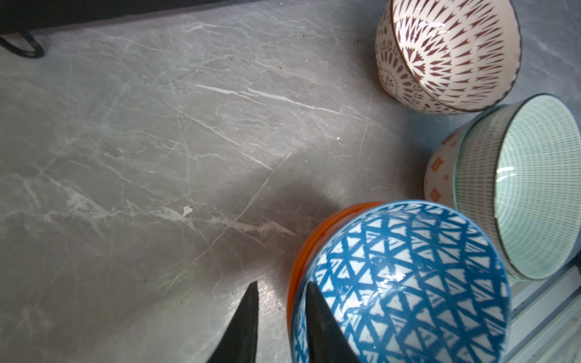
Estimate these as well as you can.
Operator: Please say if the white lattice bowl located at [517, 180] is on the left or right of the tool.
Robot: right
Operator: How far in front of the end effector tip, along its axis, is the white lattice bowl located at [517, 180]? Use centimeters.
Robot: 9.4
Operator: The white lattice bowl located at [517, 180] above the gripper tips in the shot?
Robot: yes
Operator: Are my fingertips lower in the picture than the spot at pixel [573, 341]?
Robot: no
